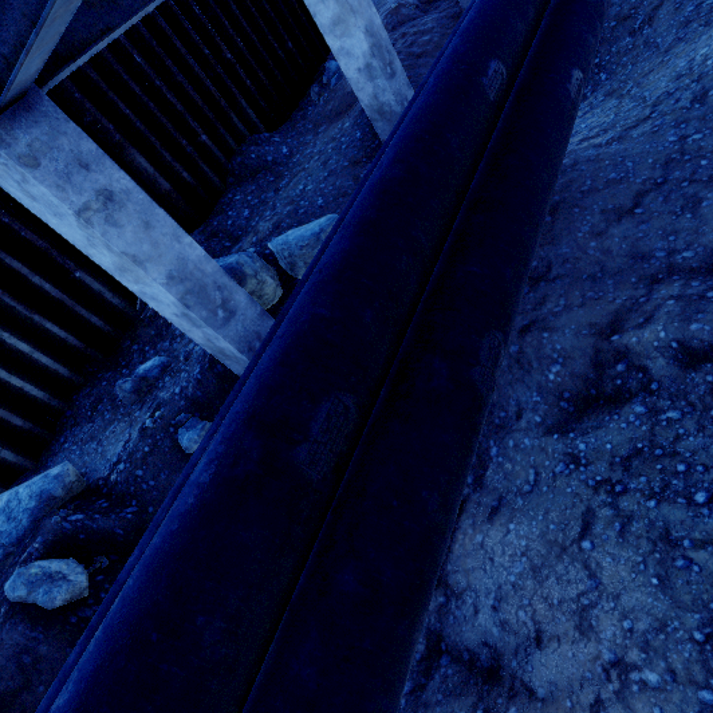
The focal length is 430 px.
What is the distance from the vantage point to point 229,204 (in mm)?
9358

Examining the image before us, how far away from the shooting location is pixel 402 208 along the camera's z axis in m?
2.72

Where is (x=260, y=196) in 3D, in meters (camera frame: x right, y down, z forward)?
(-1.98, -3.31, 9.22)

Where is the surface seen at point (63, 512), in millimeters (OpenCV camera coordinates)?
(-3470, 1868, 5109)

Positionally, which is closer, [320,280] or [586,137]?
[320,280]

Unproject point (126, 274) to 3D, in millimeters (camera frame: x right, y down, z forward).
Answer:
(-2206, -780, 4261)

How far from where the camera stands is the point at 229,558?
173cm

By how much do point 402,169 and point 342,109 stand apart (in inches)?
335

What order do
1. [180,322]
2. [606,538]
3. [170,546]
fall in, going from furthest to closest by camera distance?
[180,322]
[606,538]
[170,546]

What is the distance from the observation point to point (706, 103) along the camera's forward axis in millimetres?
5298

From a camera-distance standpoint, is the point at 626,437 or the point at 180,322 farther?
the point at 180,322

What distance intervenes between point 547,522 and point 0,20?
5.10 metres

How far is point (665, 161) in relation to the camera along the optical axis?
16.9ft

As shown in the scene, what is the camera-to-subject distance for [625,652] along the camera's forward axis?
2.61 m

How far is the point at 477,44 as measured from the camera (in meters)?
3.66

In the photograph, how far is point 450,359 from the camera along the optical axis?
8.39ft

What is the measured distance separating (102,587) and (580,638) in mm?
4739

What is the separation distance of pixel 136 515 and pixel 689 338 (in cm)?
614

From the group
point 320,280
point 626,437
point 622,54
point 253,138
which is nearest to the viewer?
point 320,280

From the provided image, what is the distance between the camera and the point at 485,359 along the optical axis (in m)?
2.63

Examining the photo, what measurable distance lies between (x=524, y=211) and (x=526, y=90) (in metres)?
1.62

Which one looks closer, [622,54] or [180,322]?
[180,322]

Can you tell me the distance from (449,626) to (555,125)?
447 centimetres
